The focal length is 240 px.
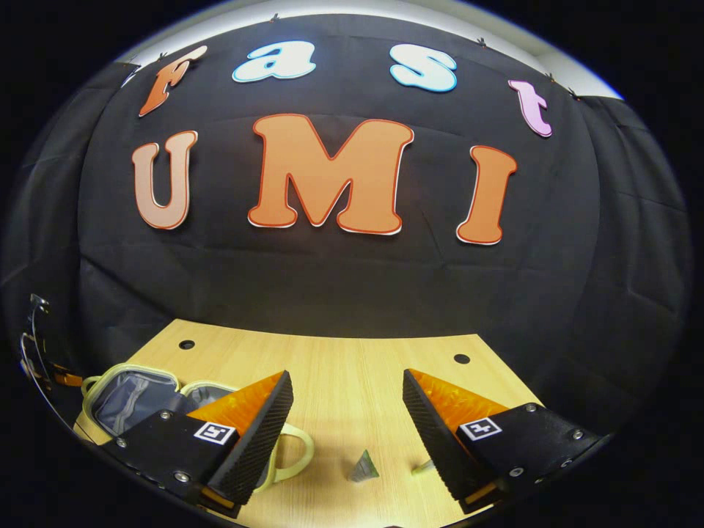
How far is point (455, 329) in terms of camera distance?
0.72 metres

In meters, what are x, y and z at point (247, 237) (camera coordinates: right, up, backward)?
(-0.261, 0.078, -0.554)

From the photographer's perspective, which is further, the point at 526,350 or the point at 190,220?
the point at 526,350

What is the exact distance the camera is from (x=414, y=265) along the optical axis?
60.8 centimetres

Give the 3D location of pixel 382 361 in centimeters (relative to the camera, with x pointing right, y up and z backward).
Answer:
(8.8, -30.6, -61.0)

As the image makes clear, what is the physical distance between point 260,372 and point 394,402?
34.6cm

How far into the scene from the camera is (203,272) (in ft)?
1.94

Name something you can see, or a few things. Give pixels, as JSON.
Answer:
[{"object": "open suitcase", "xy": [131, 396]}]

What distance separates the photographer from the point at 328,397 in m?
0.46

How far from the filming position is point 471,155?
0.49 metres

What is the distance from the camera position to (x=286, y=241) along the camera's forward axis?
0.56m

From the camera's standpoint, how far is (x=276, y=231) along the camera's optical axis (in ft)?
1.81

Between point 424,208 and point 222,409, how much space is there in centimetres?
57.2

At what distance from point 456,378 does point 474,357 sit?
0.439 ft

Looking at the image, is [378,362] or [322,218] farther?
[378,362]

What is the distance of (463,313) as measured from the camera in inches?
27.14

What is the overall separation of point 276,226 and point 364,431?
557 millimetres

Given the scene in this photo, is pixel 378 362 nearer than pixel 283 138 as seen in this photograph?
No
